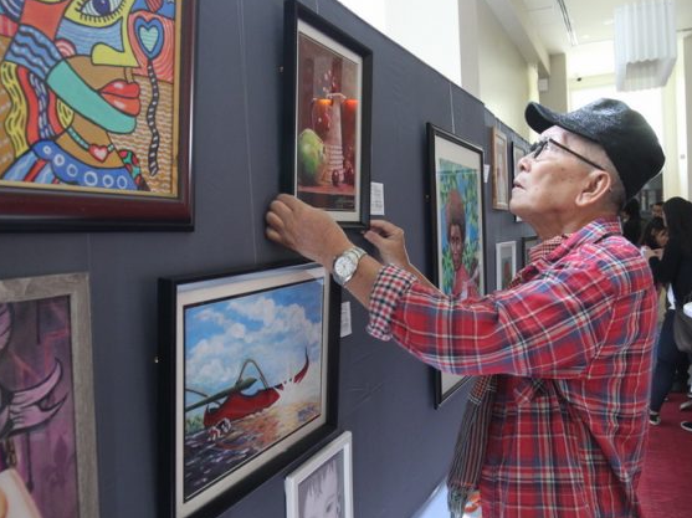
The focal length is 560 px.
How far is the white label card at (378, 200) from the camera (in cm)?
172.0
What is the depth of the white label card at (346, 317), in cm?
155.6
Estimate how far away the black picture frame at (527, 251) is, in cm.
374.1
